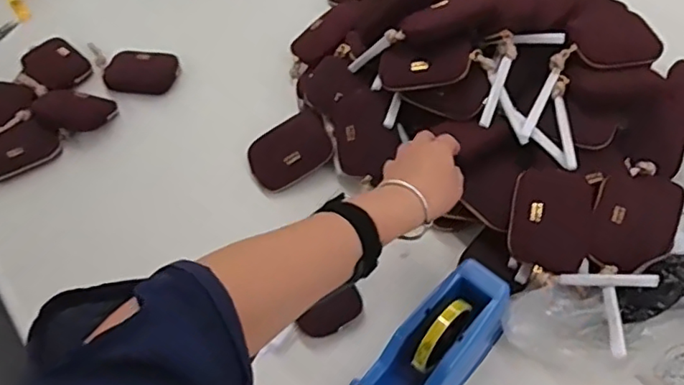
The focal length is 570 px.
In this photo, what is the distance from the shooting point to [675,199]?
0.699 meters

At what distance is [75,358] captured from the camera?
0.299 metres

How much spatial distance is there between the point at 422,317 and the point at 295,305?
0.208 metres

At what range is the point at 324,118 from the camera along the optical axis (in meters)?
0.815

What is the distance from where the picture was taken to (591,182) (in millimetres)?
673

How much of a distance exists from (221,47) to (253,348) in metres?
0.674

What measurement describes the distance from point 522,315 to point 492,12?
1.180 ft

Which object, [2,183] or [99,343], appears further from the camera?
[2,183]

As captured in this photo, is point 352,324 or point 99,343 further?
point 352,324

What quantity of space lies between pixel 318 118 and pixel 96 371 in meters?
0.564

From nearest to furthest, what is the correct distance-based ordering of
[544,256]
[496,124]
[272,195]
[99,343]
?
1. [99,343]
2. [544,256]
3. [496,124]
4. [272,195]

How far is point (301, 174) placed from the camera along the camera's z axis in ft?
2.598

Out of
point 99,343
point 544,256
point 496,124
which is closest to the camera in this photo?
point 99,343

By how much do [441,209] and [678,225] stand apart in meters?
0.374

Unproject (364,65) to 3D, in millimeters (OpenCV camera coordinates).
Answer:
(31, -178, 801)

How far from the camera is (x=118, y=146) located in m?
0.889

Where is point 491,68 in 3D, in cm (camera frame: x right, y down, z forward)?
(18.6, -15.4, 70.9)

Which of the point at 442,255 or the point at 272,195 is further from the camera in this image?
the point at 272,195

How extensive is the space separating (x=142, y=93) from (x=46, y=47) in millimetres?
211

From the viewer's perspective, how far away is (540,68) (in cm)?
72.3

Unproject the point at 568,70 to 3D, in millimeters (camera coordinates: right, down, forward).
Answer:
(282, -152, 708)

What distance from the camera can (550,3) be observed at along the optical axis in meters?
0.738

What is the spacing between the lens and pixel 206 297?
0.358 meters
